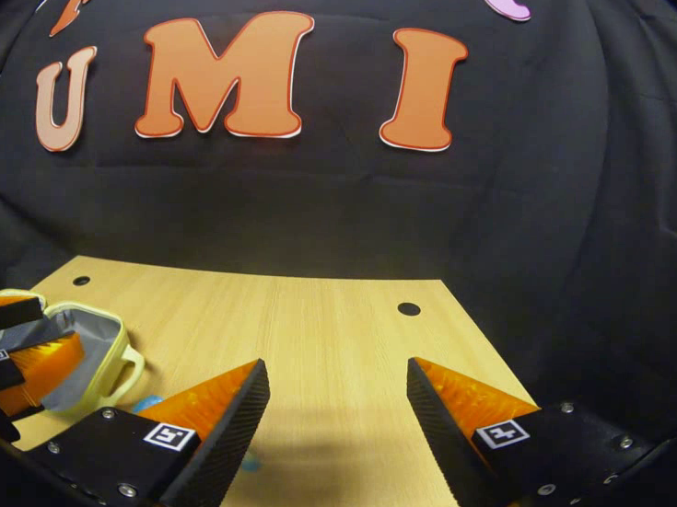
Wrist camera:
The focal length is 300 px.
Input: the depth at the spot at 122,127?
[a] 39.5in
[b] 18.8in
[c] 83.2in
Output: b
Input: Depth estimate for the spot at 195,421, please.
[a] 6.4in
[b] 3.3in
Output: b
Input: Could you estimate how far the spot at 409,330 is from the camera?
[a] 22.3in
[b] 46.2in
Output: a
